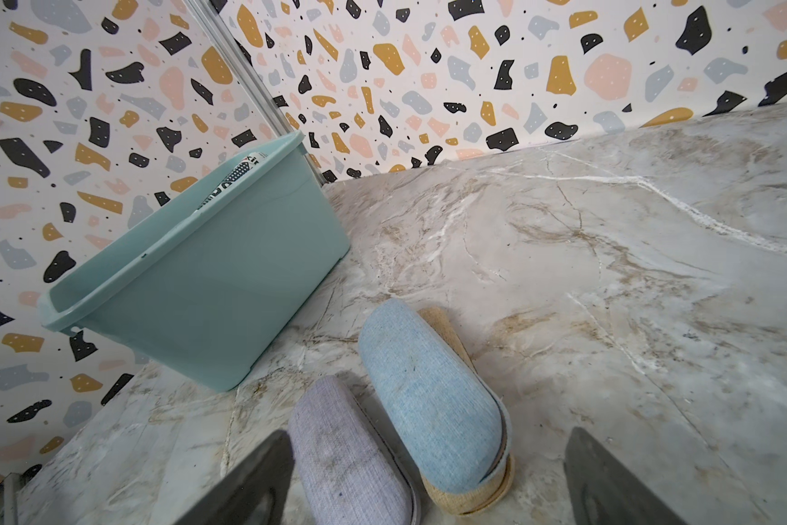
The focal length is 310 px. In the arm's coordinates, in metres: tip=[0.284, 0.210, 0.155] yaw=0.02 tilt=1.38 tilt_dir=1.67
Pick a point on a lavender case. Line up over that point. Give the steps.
Lavender case: at (348, 472)
Spot straight below the gripper: below the image
Error right in the image ≈ -0.105 m
Error up in the image ≈ 0.042 m
Image right, in the arm's axes = (cos(yaw), sin(yaw)) = (cos(0.02), sin(0.02)) = (1.000, 0.020)
Image up, in the arm's axes = (-sin(yaw), cos(yaw)) = (-0.020, 1.000)
Move = error right * image right + error up * image up = -0.105 * (1.000, 0.020) + 0.042 * (-0.020, 1.000) = (-0.106, 0.040) m
New position = tip + move = (0.284, 0.210) + (-0.106, 0.040) = (0.178, 0.250) m
Distance to move = sqrt((-0.106)^2 + 0.040^2) = 0.113 m
Lined up to begin with (within 0.02 m)? 0.113 >= 0.02, so no
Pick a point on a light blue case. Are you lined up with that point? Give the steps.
Light blue case: at (428, 392)
Spot straight below the gripper: below the image
Error right in the image ≈ -0.032 m
Error up in the image ≈ 0.065 m
Image right, in the arm's axes = (cos(yaw), sin(yaw)) = (cos(0.02), sin(0.02)) = (1.000, 0.020)
Image up, in the arm's axes = (-sin(yaw), cos(yaw)) = (-0.020, 1.000)
Move = error right * image right + error up * image up = -0.032 * (1.000, 0.020) + 0.065 * (-0.020, 1.000) = (-0.033, 0.064) m
New position = tip + move = (0.284, 0.210) + (-0.033, 0.064) = (0.251, 0.274) m
Distance to move = sqrt((-0.033)^2 + 0.064^2) = 0.072 m
Lined up (within 0.02 m)? 0.072 >= 0.02, so no
